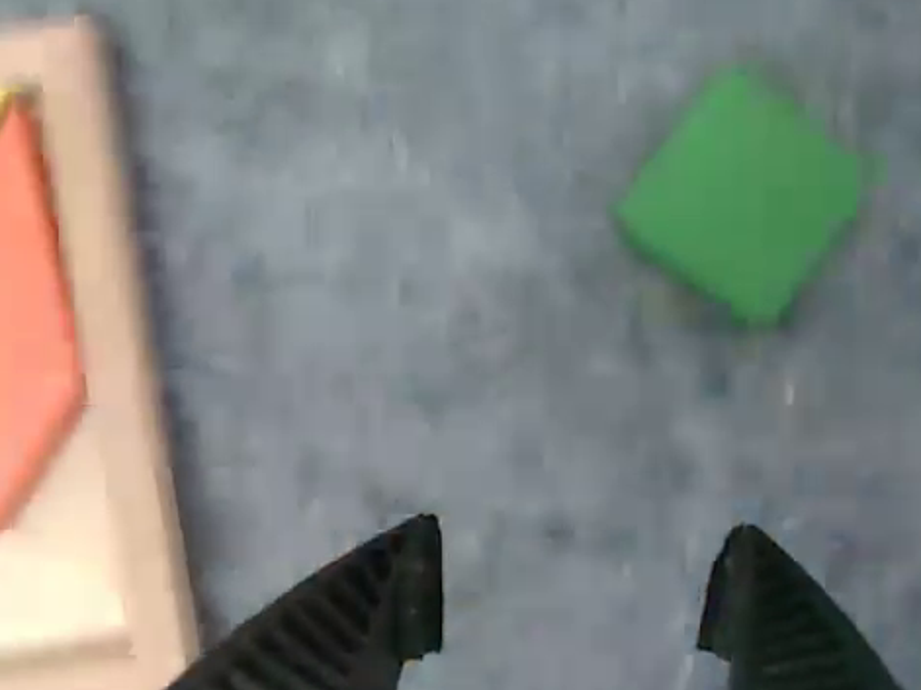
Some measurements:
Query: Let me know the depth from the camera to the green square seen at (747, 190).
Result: 0.160 metres or so.
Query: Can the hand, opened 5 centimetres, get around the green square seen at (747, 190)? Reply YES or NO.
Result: YES.
